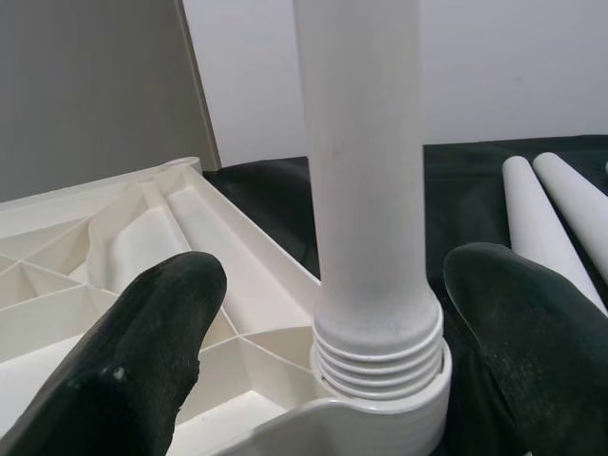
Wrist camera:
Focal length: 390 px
Between the spot at pixel x=520, y=247 and the spot at pixel x=252, y=73, which is nearer the lens?
A: the spot at pixel x=252, y=73
B: the spot at pixel x=520, y=247
Answer:
B
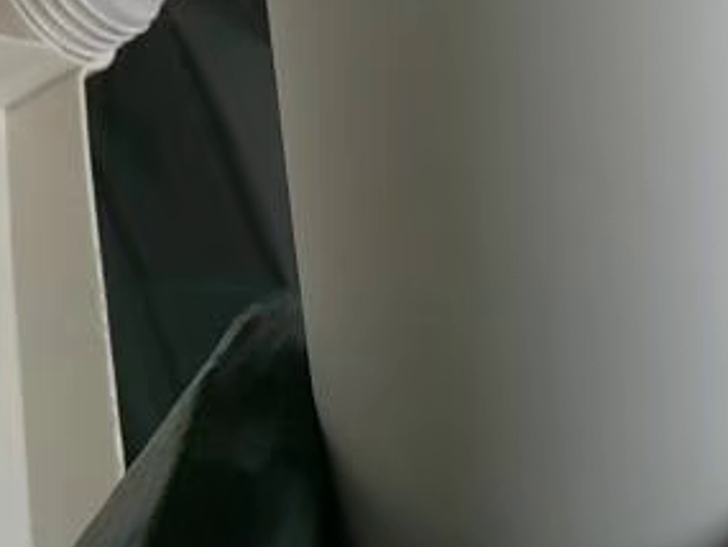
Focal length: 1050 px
Between the spot at pixel x=3, y=62 and the spot at pixel x=392, y=351, which is nearer the lens?
A: the spot at pixel x=392, y=351
B: the spot at pixel x=3, y=62
Answer:
A
